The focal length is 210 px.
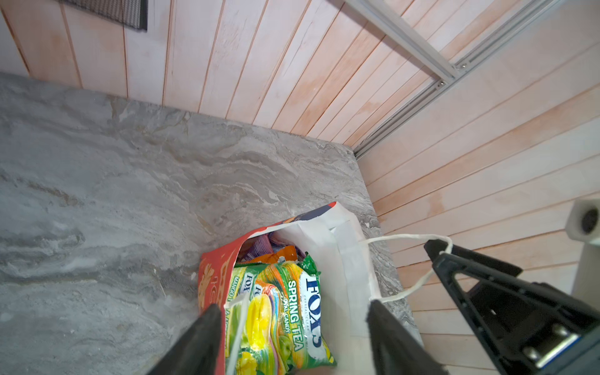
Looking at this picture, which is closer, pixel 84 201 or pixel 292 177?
pixel 84 201

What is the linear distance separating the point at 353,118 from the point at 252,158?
385 mm

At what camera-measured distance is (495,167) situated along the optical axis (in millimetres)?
562

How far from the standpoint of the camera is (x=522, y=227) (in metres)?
0.52

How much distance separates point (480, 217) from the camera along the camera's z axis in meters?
0.59

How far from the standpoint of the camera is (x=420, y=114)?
711 mm

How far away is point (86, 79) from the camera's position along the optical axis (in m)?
0.41

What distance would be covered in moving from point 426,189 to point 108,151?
85.2 centimetres

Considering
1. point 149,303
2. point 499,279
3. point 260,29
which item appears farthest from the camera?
point 260,29

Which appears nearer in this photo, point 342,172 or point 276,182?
point 276,182

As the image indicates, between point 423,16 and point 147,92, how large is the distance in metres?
0.64

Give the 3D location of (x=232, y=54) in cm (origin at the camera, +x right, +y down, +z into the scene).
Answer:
(-13.0, -27.3, 44.2)

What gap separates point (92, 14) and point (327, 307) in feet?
1.84

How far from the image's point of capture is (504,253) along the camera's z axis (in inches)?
21.63

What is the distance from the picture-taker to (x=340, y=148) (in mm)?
821

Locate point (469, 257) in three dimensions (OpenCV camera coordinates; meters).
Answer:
(0.183, 0.062, 0.219)

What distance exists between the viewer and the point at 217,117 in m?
0.56

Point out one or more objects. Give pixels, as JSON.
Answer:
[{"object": "white cord handle", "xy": [412, 236]}]
